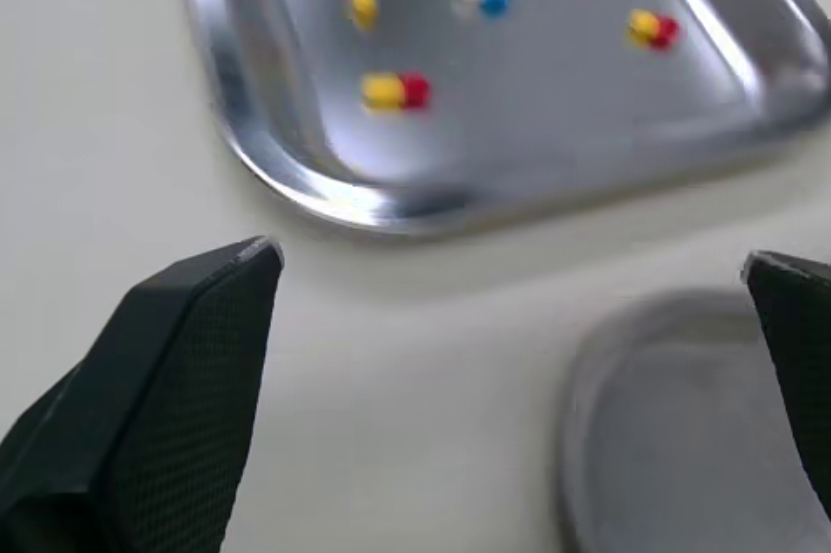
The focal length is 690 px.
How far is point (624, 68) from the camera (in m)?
0.237
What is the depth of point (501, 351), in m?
0.174
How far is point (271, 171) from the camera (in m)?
0.166
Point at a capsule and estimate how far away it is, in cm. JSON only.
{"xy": [388, 91], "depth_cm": 20.9}
